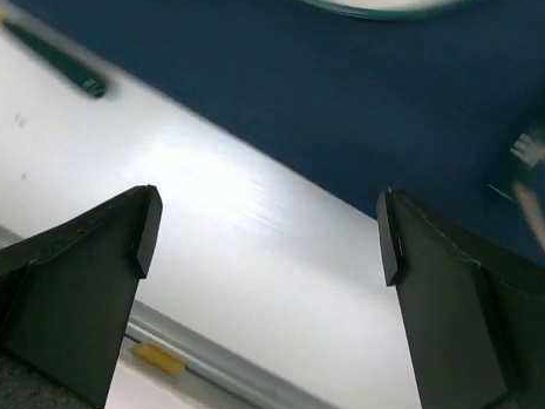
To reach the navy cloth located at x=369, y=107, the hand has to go right.
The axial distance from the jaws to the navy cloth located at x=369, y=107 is 10 cm.
